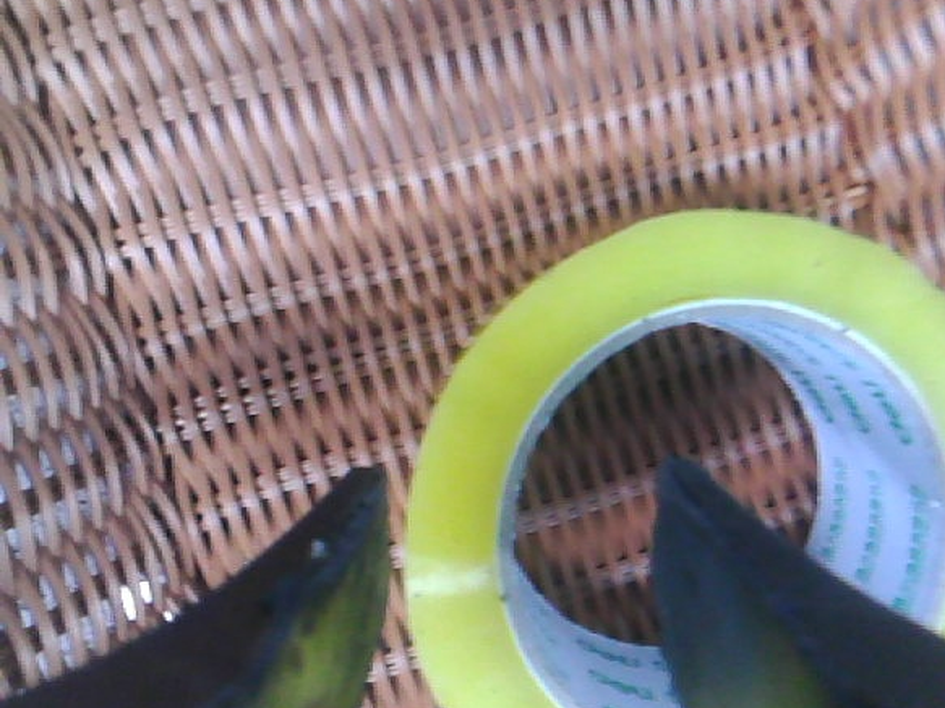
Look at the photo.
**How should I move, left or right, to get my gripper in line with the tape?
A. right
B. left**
A

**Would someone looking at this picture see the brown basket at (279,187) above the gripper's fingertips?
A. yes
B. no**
A

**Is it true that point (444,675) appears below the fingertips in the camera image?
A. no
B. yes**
B

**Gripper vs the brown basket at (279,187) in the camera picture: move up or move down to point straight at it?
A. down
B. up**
B

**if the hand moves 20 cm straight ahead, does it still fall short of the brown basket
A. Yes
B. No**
B

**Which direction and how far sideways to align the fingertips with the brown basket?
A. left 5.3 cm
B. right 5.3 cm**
A

